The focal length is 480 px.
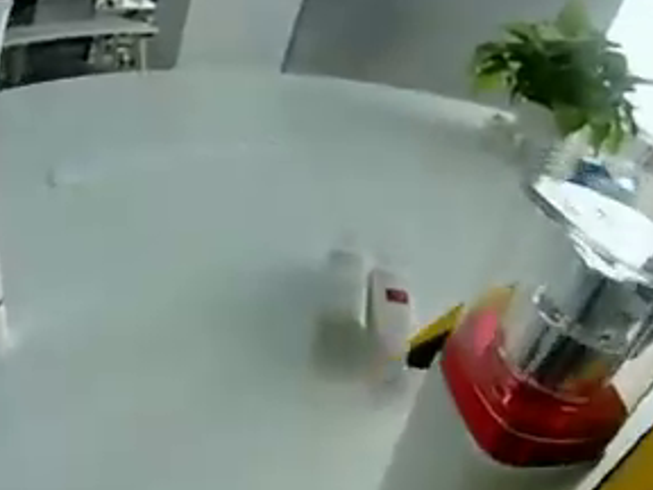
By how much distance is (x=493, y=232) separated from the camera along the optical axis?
51.3cm

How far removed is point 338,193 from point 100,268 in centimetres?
26.3

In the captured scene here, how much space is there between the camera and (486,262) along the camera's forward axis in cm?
44.2

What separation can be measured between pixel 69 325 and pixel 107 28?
93.41 inches

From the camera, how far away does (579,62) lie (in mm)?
840

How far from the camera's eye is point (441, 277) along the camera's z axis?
390mm

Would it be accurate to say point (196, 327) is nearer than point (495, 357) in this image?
No

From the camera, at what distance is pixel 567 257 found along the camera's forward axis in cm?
7.8

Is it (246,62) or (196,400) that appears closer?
(196,400)

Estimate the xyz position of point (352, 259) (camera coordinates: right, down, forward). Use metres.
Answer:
(0.018, 0.010, 0.328)

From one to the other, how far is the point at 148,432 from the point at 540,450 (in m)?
0.186

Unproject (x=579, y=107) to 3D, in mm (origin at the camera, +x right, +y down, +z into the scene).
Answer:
(473, -301, 839)

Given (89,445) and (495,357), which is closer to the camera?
(495,357)

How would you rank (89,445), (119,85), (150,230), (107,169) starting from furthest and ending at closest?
(119,85) > (107,169) > (150,230) > (89,445)

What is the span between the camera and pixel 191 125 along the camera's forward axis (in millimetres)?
629

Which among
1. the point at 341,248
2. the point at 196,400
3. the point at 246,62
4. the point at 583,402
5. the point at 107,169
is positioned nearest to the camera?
the point at 583,402

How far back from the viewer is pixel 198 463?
0.197 meters

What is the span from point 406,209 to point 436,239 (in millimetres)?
62

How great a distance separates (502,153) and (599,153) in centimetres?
20.8

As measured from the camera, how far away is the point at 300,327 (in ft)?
0.972

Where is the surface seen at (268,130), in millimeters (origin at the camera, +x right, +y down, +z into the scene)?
(-86, -164, 669)

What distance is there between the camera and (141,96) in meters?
0.753

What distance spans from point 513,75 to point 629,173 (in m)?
0.314
